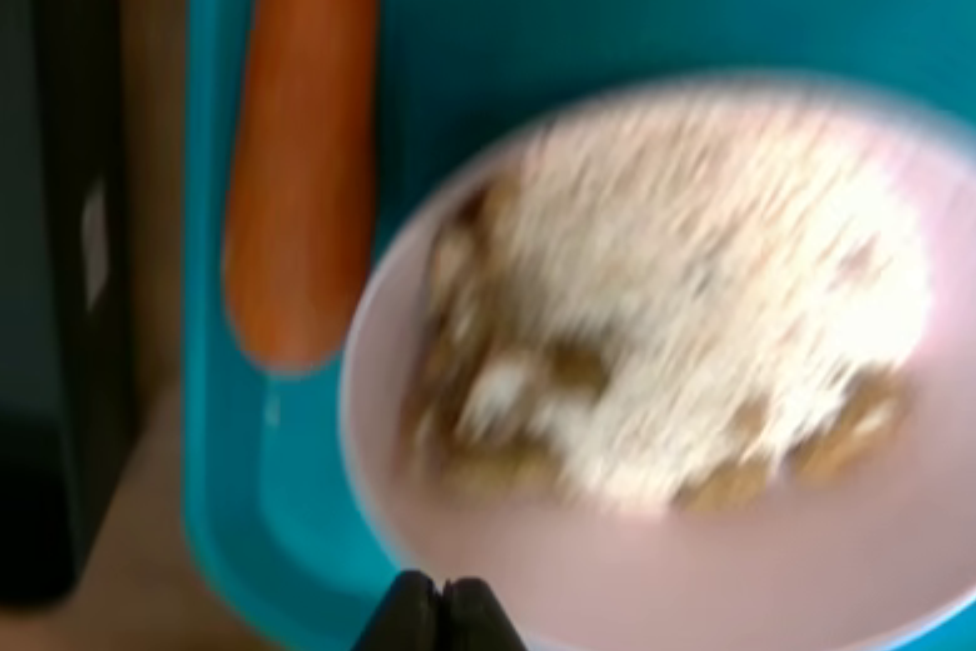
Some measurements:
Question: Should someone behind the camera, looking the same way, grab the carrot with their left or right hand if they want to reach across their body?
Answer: Right

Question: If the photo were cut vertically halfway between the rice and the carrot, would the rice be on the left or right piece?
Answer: Right

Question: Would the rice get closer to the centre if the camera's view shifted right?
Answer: Yes

